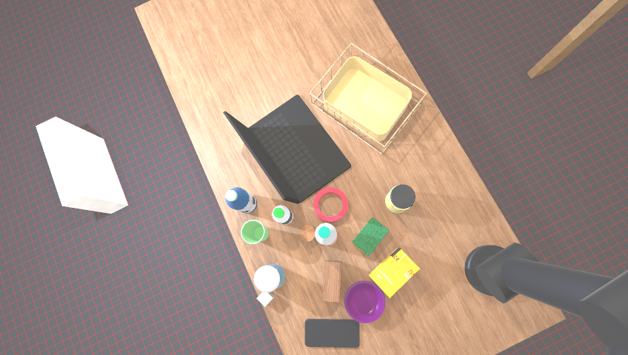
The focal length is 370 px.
How far away from the viewer does the cylinder at column 306, row 233 sit?

around 1.12m

Distance of the block at column 332, row 281 from the lens?

around 1.04m

Give the depth of the spot at column 114, row 208 relative to the camera.

around 2.10m

What depth would a depth sensor at the camera report for the can at column 269, row 277?

around 1.02m

distance camera the box at column 394, row 272

around 1.05m

The spot at column 368, row 319 — depth?

around 1.06m

Say the depth of the spot at column 138, row 203.

around 2.15m

